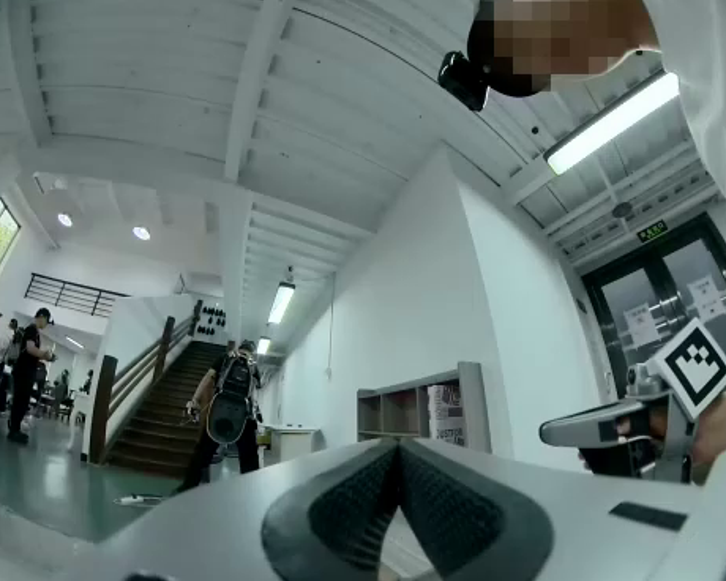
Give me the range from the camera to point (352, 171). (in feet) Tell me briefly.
Depth: 6.0 feet.

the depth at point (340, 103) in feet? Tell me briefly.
Maybe 4.6 feet.

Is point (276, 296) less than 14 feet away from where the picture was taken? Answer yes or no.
yes

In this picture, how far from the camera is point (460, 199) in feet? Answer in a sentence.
It's about 4.0 feet away.

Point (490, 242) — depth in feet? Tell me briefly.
Roughly 3.8 feet from the viewpoint.

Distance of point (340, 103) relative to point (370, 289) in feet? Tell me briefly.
4.6 feet

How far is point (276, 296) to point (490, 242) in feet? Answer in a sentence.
It's about 7.9 feet.

